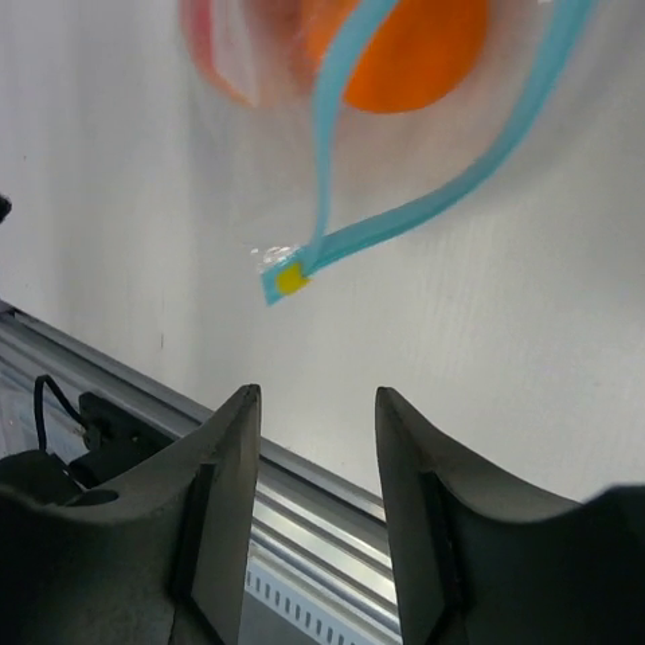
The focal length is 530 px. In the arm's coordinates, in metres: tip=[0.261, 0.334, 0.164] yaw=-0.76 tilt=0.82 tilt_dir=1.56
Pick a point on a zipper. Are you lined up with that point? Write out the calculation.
Zipper: pixel (425, 207)
Going straight down, the gripper lands at: (494, 291)
Error right in the image ≈ -0.039 m
Error up in the image ≈ 0.040 m
Image right, in the arm's axes = (cos(yaw), sin(yaw)) = (cos(-0.76), sin(-0.76)) = (0.725, -0.689)
Image up, in the arm's axes = (-sin(yaw), cos(yaw)) = (0.689, 0.725)
Move = error right * image right + error up * image up = -0.039 * (0.725, -0.689) + 0.040 * (0.689, 0.725) = (-0.001, 0.056) m
Goal = tip + move = (0.261, 0.334) + (-0.001, 0.056) = (0.260, 0.390) m
Length of the move = sqrt((-0.001)^2 + 0.056^2) = 0.056 m
Lined up (within 0.02 m)? 0.056 >= 0.02, so no
